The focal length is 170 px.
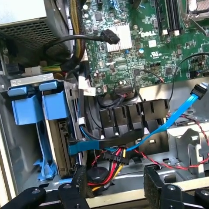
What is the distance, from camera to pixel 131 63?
31.2 cm

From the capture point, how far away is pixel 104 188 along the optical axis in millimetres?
200

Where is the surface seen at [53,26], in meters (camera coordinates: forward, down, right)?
(0.186, -0.086, -0.056)

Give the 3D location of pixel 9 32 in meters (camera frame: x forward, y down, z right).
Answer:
(0.175, -0.075, -0.099)

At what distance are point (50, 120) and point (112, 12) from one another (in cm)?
23.0

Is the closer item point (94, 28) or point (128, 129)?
point (128, 129)

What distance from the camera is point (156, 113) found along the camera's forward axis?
244 mm

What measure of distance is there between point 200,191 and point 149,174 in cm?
3.1

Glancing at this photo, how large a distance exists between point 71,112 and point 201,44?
0.903ft

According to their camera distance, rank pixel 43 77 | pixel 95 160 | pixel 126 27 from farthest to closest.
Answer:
pixel 126 27 → pixel 95 160 → pixel 43 77

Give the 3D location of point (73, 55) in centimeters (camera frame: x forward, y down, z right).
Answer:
(23.9, -6.9, -4.3)

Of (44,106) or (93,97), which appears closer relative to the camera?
(44,106)

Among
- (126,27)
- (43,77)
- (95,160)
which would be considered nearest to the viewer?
(43,77)

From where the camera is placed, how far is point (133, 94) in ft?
1.067

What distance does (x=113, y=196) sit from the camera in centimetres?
17.2

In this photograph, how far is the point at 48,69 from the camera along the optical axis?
235 millimetres

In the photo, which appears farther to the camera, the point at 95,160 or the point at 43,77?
the point at 95,160

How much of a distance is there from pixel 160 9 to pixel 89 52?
14.2 centimetres

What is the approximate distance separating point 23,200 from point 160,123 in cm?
20.3

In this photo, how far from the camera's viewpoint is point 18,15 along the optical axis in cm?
15.8

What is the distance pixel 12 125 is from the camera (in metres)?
0.186

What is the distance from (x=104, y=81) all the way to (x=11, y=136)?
0.600 feet

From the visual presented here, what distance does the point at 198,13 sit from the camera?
307 mm
